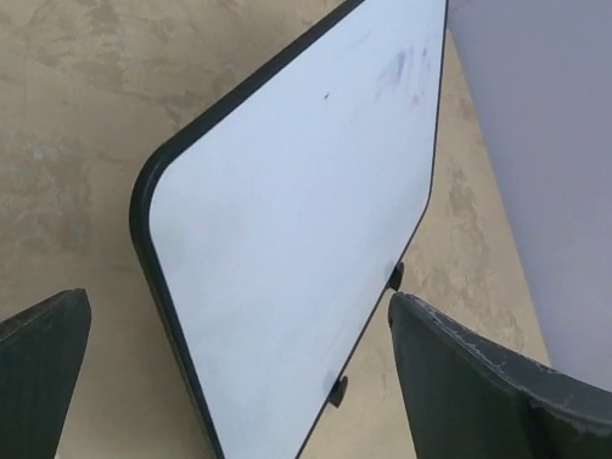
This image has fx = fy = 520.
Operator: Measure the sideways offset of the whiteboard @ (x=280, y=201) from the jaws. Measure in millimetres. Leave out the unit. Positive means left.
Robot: -16
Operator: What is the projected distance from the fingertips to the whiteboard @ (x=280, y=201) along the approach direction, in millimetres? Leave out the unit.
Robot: 108
